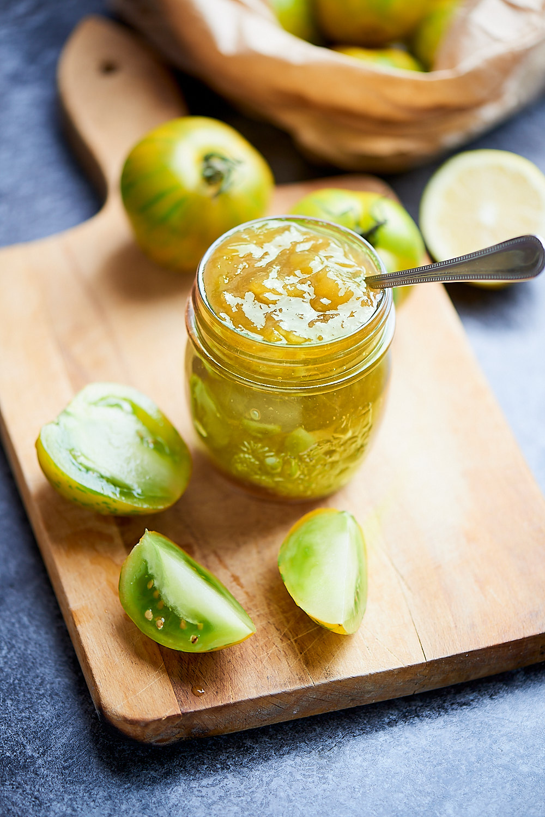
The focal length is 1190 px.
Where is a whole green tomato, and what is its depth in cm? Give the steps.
Position in the image: (191, 188)
Edge pixels: (137, 240), (244, 139)
Apparent size = sqrt((244 - 137)^2 + (240 - 139)^2) = 147 px
Physical size ≈ 6.1 cm
Depth = focal length * physical size / apparent size = 1190 * 6.1 / 147 = 49.4 cm
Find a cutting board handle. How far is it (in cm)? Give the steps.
Position in the image: (113, 95)
Edge pixels: (108, 19), (116, 193)
Apparent size = sqrt((116 - 108)^2 + (193 - 19)^2) = 174 px
Physical size ≈ 8.4 cm
Depth = focal length * physical size / apparent size = 1190 * 8.4 / 174 = 57.4 cm
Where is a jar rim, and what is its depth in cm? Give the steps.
Position in the image: (298, 220)
Edge pixels: (196, 278), (390, 290)
Apparent size = sqrt((390 - 196)^2 + (290 - 278)^2) = 194 px
Physical size ≈ 6.5 cm
Depth = focal length * physical size / apparent size = 1190 * 6.5 / 194 = 39.9 cm
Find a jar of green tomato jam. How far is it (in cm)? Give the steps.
Position in the image: (289, 355)
Edge pixels: (286, 498), (289, 216)
Apparent size = sqrt((289 - 286)^2 + (498 - 216)^2) = 282 px
Physical size ≈ 9.4 cm
Depth = focal length * physical size / apparent size = 1190 * 9.4 / 282 = 39.7 cm
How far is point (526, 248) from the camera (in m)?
0.363
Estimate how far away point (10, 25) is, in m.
0.637
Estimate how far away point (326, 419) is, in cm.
39.7
